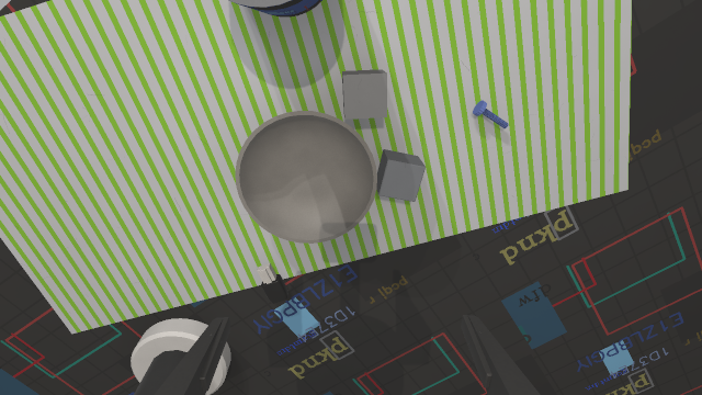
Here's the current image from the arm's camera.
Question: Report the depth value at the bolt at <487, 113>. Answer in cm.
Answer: It's 29.3 cm away.

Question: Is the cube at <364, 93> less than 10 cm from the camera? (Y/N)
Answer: N

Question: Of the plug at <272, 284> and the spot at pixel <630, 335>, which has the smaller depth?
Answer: I'd say the plug at <272, 284>.

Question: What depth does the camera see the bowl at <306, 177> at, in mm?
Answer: The depth is 311 mm.

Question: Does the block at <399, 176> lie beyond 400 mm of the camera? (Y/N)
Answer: N

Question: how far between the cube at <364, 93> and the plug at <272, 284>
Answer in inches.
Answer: Just about 7.4 in.

